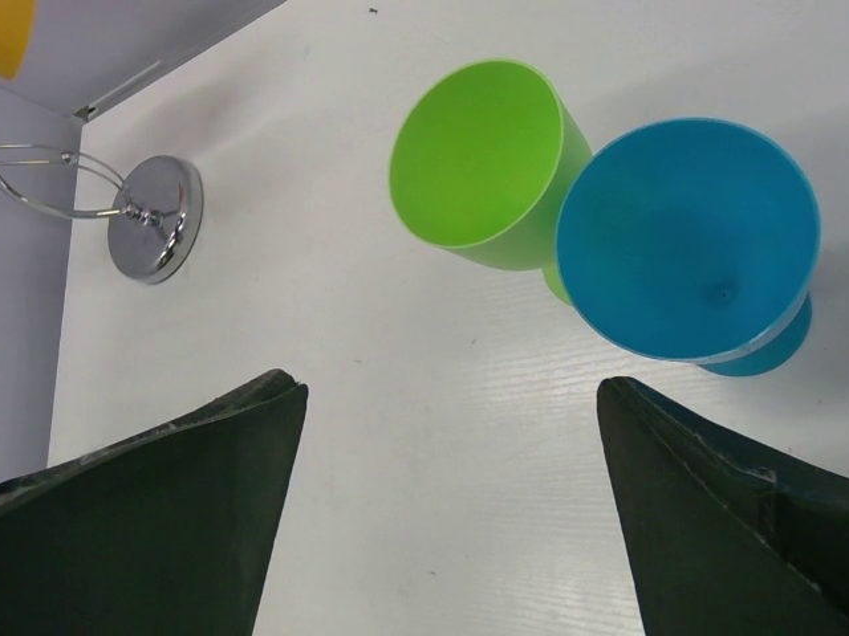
Q: Toward the blue cup at (691, 224): must the green cup at (492, 153) shift left or right in the frame?
A: Right.
Q: With a forward move of 0.2 metres, do the fingertips end up beyond where they'd be level with the green cup at (492, 153)?
A: Yes.
